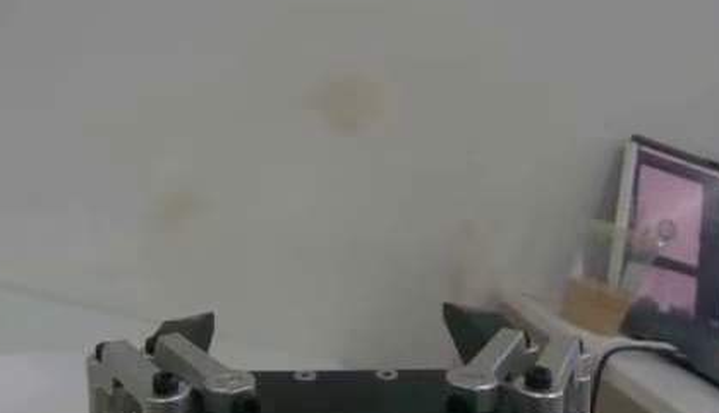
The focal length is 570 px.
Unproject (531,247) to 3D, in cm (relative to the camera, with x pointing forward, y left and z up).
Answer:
(78.1, -22.6, -5.4)

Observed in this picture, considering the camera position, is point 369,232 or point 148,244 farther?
point 369,232

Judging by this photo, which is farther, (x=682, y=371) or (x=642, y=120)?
(x=642, y=120)

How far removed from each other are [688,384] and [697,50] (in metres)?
0.453

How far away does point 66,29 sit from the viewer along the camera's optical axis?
583 mm

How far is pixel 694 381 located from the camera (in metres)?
0.571

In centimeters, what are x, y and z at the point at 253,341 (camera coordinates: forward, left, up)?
(71.1, 13.6, -17.1)

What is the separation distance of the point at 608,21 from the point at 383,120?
1.037 feet

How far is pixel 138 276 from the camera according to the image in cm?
65.8

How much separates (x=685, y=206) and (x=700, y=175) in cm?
5.2

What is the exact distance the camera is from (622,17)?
740 millimetres

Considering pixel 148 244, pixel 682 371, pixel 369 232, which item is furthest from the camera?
pixel 369 232

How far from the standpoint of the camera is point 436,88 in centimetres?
70.1

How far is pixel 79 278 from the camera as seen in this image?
0.640 m

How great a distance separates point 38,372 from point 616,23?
76.0 cm

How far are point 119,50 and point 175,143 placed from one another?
12.0cm

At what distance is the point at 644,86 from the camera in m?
0.769

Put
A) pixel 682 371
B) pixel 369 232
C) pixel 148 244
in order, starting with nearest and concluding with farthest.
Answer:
1. pixel 682 371
2. pixel 148 244
3. pixel 369 232

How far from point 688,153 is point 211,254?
640 millimetres

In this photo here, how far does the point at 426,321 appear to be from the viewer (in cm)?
76.7

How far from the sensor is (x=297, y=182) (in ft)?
2.244

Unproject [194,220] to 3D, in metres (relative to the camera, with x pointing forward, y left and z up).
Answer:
(0.662, 0.198, -0.016)

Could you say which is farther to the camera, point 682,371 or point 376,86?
point 376,86
